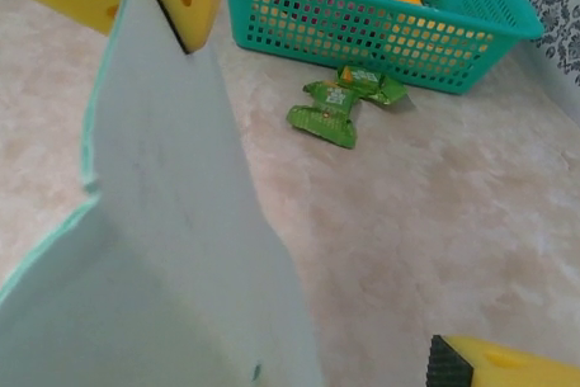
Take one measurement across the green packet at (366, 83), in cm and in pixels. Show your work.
Actual span ≈ 7.5 cm
Opposite edges: (338, 74), (405, 97)
Span in pixels = √((405 − 338)² + (97 − 74)²) = 71 px
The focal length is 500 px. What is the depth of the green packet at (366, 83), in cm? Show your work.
Distance from the camera = focal length × actual span ÷ span in pixels = 500 × 7.5 ÷ 71 = 52.8 cm
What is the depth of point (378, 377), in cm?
31.6
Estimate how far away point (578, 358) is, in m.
0.354
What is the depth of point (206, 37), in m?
0.113
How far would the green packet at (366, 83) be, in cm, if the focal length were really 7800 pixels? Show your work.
Distance from the camera = focal length × actual span ÷ span in pixels = 7800 × 7.5 ÷ 71 = 823.9 cm
